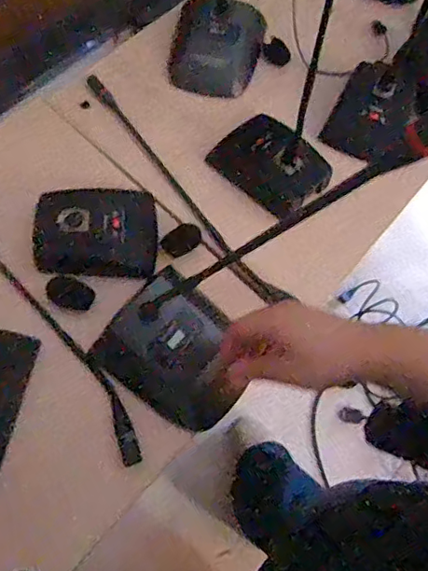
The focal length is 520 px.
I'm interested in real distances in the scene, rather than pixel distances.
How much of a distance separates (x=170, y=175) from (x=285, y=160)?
144 mm

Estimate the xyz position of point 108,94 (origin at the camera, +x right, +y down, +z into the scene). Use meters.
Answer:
(-0.140, -0.253, 0.661)

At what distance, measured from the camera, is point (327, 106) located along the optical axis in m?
0.70

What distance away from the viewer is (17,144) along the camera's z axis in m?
0.64

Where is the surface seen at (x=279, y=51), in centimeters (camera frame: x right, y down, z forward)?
(9.2, -33.0, 70.5)

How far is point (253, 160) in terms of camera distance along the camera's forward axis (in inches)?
24.86

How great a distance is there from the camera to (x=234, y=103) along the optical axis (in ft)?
2.26

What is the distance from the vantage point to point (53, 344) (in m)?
0.56

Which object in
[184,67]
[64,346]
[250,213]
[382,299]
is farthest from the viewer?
[382,299]

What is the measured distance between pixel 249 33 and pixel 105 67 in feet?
0.69

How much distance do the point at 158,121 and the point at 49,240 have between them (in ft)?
0.72

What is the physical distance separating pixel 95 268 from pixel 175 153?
0.19 metres

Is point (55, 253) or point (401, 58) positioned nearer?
point (55, 253)

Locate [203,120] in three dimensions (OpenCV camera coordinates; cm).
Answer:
(-1.4, -22.0, 67.5)

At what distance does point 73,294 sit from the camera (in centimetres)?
57.3

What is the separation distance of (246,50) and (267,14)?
0.222 feet

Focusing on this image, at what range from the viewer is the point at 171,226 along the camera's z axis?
0.62 m

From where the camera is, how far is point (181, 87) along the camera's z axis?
0.69 m

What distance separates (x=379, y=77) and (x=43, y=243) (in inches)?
18.75

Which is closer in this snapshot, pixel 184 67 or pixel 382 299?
pixel 184 67

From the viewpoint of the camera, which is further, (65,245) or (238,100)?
(238,100)

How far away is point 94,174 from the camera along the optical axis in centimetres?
63.4

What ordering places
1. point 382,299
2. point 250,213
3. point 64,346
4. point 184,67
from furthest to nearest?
point 382,299, point 184,67, point 250,213, point 64,346
